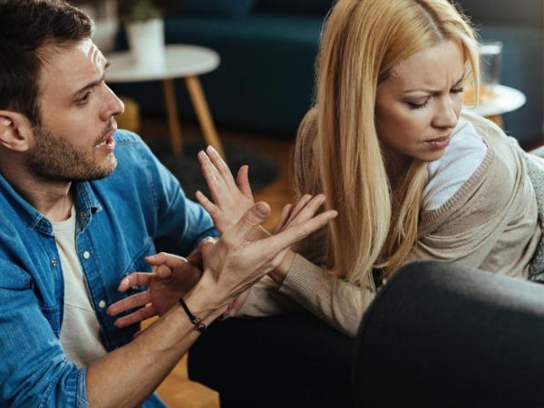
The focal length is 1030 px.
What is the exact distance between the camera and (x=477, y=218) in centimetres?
144

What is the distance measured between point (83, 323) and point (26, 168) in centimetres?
26

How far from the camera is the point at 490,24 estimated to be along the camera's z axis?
461 cm

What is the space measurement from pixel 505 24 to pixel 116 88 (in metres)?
2.10

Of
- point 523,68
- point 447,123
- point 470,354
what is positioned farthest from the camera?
point 523,68

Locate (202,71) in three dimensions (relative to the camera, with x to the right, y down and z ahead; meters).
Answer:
(-0.28, -0.53, 4.11)

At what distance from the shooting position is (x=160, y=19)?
4.30 meters

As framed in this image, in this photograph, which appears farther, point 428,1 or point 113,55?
point 113,55

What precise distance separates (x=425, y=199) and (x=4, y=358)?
0.63 metres

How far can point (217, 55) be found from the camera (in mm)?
4662

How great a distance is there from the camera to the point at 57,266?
151 cm

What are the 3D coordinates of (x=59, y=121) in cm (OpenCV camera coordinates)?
(-30, -12, 146)

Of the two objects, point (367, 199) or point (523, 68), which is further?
point (523, 68)

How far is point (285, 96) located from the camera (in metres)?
4.67

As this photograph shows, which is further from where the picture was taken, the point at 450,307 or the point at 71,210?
the point at 71,210

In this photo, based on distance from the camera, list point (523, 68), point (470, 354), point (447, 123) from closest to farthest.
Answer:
point (470, 354) < point (447, 123) < point (523, 68)

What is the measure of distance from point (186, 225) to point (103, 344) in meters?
0.28

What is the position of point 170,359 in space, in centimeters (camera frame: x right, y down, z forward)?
(-14, 21, 141)

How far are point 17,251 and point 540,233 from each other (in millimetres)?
793

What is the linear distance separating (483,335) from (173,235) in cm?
102

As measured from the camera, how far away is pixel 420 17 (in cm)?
141

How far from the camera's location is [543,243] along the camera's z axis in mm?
1592

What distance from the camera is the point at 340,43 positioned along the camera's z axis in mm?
1446
